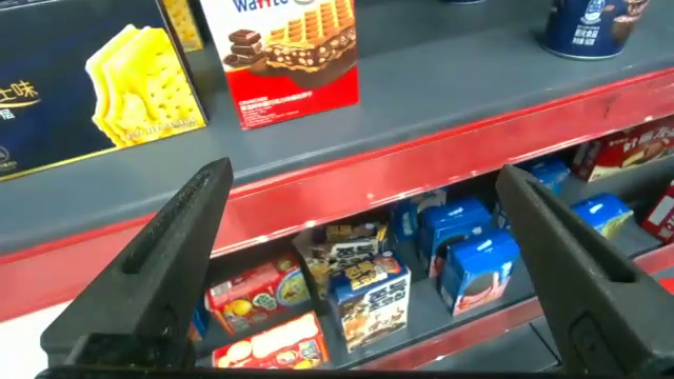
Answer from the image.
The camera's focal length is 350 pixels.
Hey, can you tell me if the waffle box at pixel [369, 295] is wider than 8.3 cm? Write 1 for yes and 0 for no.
1

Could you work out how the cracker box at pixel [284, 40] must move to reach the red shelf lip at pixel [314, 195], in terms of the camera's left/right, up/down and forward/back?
2.0 cm right / 10.5 cm down / 0.9 cm forward

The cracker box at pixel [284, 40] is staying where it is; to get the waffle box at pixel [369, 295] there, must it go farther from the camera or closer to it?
closer

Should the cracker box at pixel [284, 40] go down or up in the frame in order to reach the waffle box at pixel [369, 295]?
down

